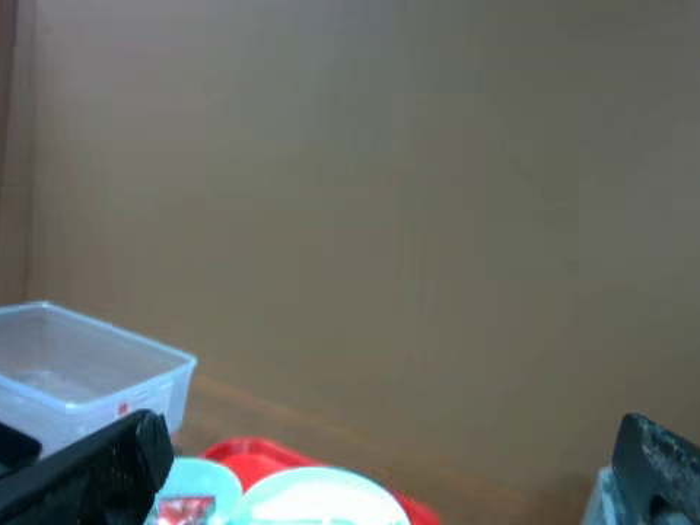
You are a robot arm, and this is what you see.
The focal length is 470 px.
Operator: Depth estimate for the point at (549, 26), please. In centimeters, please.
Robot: 55.4
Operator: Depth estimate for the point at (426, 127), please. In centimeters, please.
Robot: 62.9
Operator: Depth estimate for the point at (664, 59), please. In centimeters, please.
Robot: 50.7
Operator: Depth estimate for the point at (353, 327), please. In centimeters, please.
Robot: 70.5
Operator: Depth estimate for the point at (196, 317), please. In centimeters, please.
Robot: 82.6
